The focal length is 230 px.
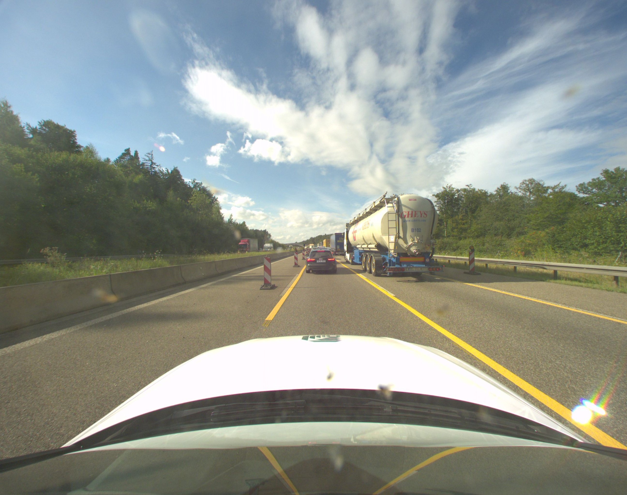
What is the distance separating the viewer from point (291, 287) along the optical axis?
895 centimetres

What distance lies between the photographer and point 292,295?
24.7ft

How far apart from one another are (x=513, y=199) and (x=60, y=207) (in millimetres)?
88826

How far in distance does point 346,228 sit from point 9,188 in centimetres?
3038

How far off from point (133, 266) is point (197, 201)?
53.1 meters

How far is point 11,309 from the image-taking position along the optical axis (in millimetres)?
4696

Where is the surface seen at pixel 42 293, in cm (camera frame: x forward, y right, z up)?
(527, -617, -106)

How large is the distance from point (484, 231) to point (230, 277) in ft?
268

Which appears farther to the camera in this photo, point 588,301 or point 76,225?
point 76,225

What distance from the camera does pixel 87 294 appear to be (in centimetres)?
624

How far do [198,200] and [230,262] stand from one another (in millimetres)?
47276

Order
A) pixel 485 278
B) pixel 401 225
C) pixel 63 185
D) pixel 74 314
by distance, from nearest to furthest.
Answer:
pixel 74 314 → pixel 401 225 → pixel 485 278 → pixel 63 185

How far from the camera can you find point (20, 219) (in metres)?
21.4

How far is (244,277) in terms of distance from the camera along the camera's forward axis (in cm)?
1246

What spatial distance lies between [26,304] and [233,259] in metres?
12.0

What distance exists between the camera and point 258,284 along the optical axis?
9.79 m

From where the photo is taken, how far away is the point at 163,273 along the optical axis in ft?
30.6

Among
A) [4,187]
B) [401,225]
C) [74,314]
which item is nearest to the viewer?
[74,314]

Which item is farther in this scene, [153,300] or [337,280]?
[337,280]

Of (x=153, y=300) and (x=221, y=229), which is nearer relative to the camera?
(x=153, y=300)

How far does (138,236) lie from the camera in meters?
37.1

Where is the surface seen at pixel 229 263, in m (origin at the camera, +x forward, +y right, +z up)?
(16.15, -6.11, -1.20)

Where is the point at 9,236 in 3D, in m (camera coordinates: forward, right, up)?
(21.17, -27.87, 0.85)
